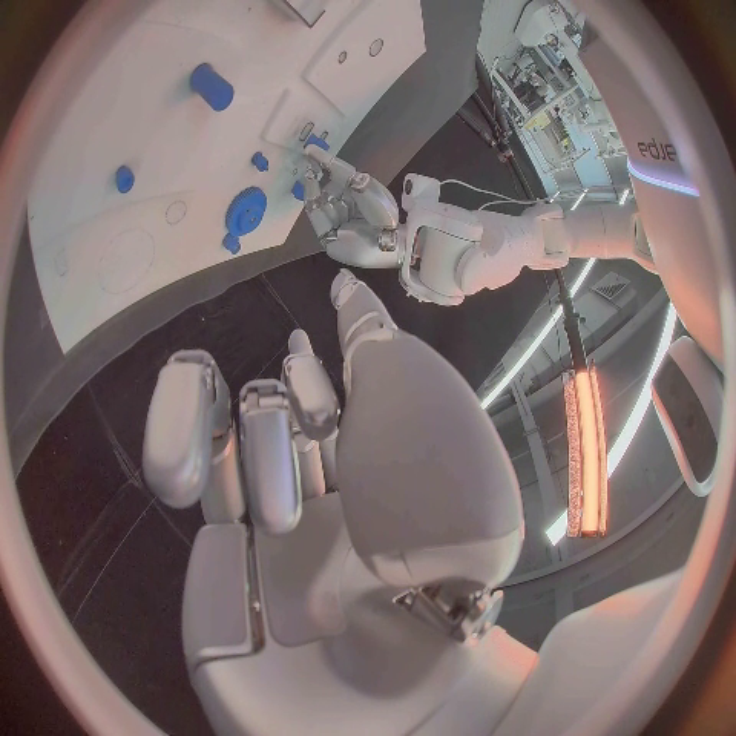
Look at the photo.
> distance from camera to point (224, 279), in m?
0.301m, roughly.
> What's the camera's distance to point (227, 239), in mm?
About 225mm.
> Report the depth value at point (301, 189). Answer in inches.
I'd say 10.6in.
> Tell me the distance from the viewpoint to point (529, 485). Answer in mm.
About 2055mm from the camera.
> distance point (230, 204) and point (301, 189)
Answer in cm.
Close to 11.9cm.
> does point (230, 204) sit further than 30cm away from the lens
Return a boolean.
False
